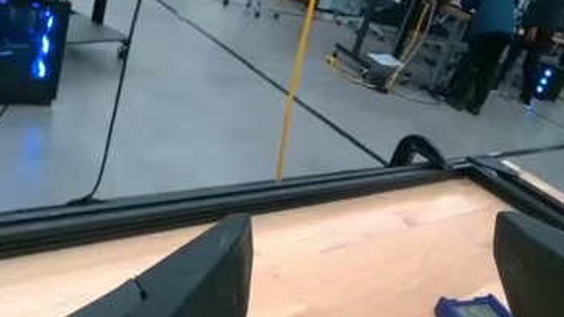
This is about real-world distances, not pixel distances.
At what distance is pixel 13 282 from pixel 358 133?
9.971 ft

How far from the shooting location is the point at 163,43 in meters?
3.709

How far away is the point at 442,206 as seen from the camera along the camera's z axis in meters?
0.606

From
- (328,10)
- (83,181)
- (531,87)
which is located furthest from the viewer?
(328,10)

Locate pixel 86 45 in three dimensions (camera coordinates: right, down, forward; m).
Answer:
(-1.211, -0.708, 3.273)

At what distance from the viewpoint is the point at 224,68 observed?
3614 mm

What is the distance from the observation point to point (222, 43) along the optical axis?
13.711 ft

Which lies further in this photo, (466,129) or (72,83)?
(466,129)

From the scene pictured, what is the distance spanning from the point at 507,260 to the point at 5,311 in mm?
298

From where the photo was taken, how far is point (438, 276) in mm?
469

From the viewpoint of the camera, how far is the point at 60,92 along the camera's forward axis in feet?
8.469

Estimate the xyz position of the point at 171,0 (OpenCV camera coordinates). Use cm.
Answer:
(-104.7, -151.4, 496.6)

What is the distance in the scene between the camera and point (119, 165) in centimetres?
211.5

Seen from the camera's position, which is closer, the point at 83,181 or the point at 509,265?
the point at 509,265

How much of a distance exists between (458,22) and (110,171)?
345.5 cm

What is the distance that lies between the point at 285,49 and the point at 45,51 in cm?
254.2

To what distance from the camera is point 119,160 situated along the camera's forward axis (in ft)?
7.020

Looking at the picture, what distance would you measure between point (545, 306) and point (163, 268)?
0.063 m

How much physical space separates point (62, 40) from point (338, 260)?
89.99 inches

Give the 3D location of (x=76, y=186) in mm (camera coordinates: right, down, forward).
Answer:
(-745, 99, 1945)

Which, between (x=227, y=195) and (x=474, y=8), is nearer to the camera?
(x=227, y=195)

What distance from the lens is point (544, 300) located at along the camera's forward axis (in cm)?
8.4

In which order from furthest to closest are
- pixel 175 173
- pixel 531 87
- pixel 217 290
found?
1. pixel 531 87
2. pixel 175 173
3. pixel 217 290
